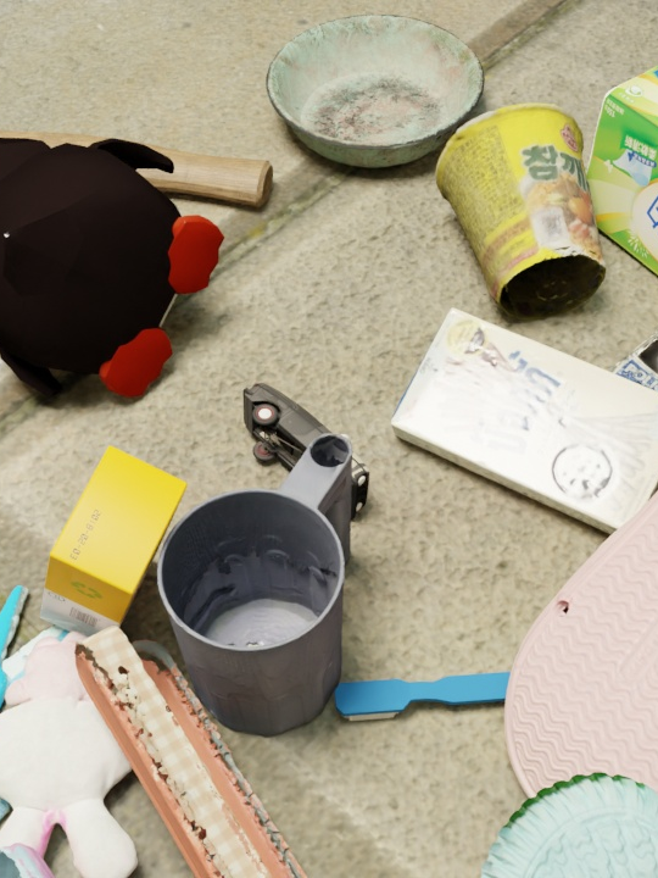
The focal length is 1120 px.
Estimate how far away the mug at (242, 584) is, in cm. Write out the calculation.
Edges: (316, 440), (299, 727)
True span ≈ 14.1 cm
Span in the image = √((316 − 299)² + (727 − 440)²) = 288 px
Depth = focal length × true span / span in the image = 1120 × 14.1 / 288 = 54.8 cm
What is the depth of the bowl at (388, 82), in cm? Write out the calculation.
Edges: (266, 92), (482, 92)
True span ≈ 15.9 cm
Span in the image = 482 − 266 = 216 px
Depth = focal length × true span / span in the image = 1120 × 15.9 / 216 = 82.4 cm
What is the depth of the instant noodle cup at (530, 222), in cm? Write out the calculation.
Edges: (501, 107), (537, 316)
True span ≈ 13.4 cm
Span in the image = √((537 − 501)² + (316 − 107)²) = 212 px
Depth = focal length × true span / span in the image = 1120 × 13.4 / 212 = 70.8 cm
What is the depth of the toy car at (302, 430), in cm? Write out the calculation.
Edges: (243, 408), (368, 494)
True span ≈ 8.6 cm
Span in the image = √((368 − 243)² + (494 − 408)²) = 152 px
Depth = focal length × true span / span in the image = 1120 × 8.6 / 152 = 63.4 cm
